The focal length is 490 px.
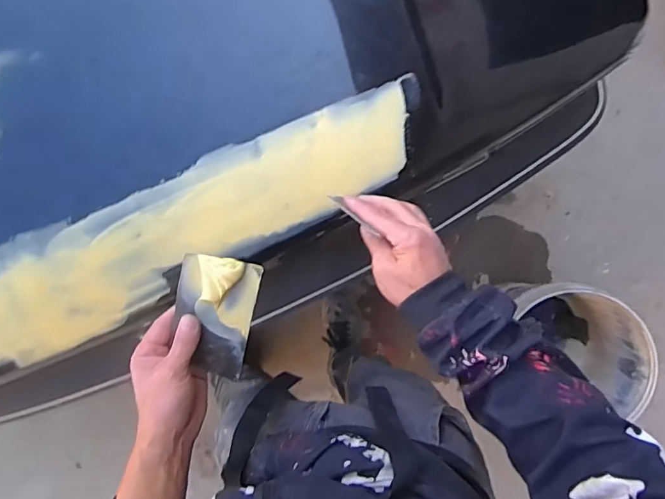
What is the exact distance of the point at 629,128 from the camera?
51.23 inches

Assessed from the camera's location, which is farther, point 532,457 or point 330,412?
point 330,412

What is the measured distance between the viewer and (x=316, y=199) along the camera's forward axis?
1.913 ft

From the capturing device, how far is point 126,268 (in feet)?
1.88

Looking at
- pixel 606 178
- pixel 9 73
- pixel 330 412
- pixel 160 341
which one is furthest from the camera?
pixel 606 178

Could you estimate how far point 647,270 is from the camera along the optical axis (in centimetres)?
133.2

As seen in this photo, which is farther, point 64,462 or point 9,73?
point 64,462

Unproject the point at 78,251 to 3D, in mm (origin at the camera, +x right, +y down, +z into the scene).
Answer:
(-301, 3, 559)

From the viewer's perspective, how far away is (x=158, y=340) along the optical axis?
1.474 feet

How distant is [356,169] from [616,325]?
2.633 ft

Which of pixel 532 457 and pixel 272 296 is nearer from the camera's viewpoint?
pixel 532 457

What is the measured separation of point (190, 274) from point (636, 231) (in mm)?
1274

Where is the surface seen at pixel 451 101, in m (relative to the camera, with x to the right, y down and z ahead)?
(0.133, -0.167, 0.569)

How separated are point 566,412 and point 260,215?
366mm

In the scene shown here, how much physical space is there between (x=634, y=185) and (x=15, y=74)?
1384 mm

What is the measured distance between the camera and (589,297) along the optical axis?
1.13 meters

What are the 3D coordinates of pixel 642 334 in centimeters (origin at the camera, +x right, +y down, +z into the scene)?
(61.1, 16.9, 102.9)

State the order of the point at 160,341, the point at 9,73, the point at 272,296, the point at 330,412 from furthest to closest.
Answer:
the point at 272,296
the point at 330,412
the point at 9,73
the point at 160,341

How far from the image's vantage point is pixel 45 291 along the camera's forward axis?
56.5 centimetres

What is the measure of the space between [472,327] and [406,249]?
0.09m

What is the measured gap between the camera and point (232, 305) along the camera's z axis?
0.46 meters

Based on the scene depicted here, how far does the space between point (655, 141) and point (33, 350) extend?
4.714ft

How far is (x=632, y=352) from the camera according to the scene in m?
1.06
